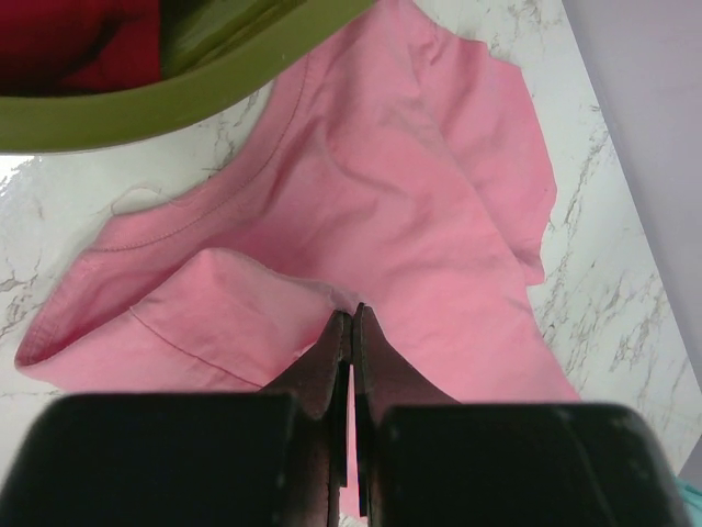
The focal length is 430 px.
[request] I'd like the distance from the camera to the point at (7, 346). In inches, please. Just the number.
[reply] 8.4
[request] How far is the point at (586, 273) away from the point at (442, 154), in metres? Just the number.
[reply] 0.251
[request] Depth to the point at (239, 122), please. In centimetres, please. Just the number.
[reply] 24.9
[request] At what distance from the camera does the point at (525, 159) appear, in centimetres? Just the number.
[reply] 36.7
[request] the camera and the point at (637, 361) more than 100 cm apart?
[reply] no
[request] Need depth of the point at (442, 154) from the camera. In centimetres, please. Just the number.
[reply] 30.9
